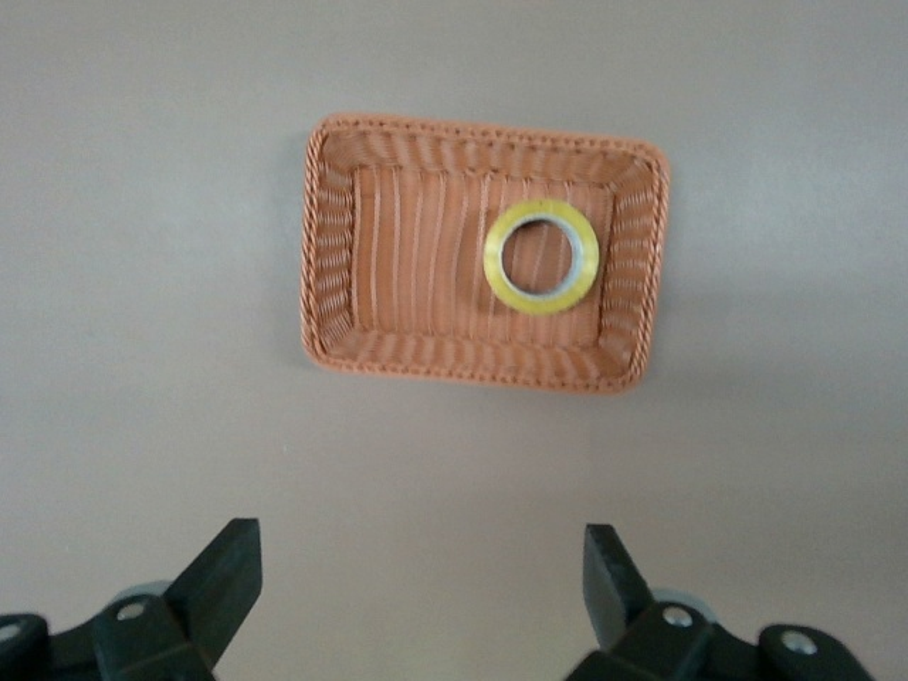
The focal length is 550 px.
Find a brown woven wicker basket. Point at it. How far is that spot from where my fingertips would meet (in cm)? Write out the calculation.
Where the fingertips would meet: pixel (423, 554), depth ≈ 16.4 cm
Brown woven wicker basket: pixel (405, 192), depth ≈ 57.3 cm
Ahead = object depth − fingertip depth = 57.3 − 16.4 = 40.9 cm
Right of the fingertips ≈ -4.5 cm
Down from the fingertips ≈ -22.3 cm
Distance = √(ahead² + right² + down²) = √(40.9² + (-4.5)² + (-22.3)²) = 46.8 cm
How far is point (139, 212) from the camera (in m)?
0.581
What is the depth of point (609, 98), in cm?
56.0
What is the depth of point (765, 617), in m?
0.652
